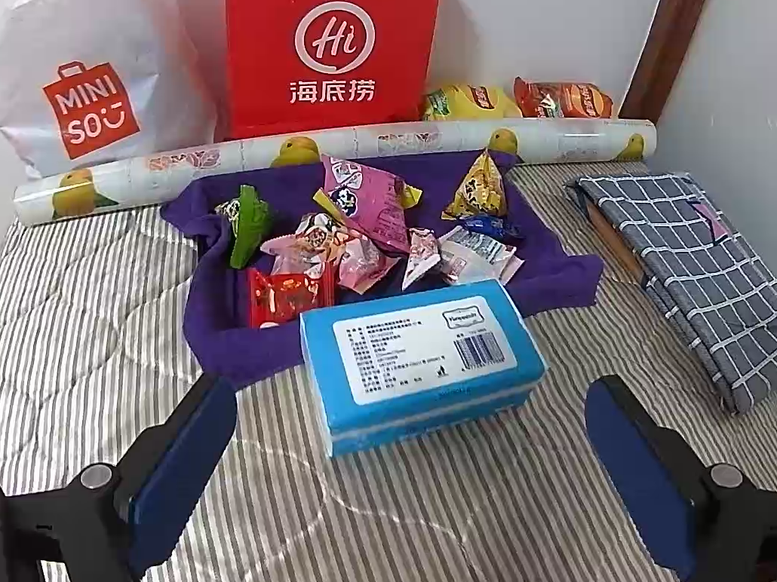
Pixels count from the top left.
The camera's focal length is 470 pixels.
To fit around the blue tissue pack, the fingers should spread 95 millimetres.
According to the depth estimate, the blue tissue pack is 290 millimetres from the camera.
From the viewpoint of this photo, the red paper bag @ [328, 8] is 415 millimetres away.
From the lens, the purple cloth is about 399 millimetres away.
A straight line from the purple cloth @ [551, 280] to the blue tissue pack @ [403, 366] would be 176 millimetres long.
